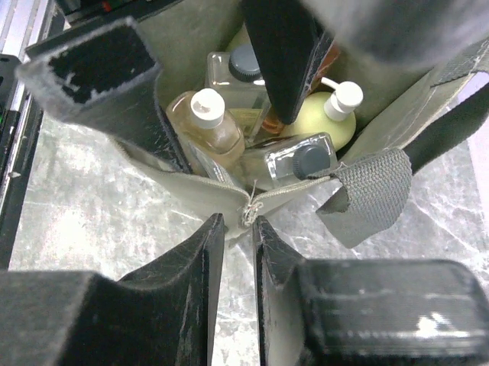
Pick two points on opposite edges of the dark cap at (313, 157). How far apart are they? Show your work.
True span ~ 3.8 cm
Opposite edges: (292, 167), (327, 151)
Apparent span = sqrt((327 - 292)**2 + (167 - 151)**2) = 38 px
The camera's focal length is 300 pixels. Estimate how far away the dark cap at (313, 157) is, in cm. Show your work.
Depth = focal length * true span / apparent span = 300 * 3.8 / 38 = 30.0 cm
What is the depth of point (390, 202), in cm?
15.1
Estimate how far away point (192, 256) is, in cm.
8.6
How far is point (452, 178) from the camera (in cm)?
51.7
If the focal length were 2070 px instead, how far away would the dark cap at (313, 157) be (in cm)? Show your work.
Depth = focal length * true span / apparent span = 2070 * 3.8 / 38 = 207.0 cm
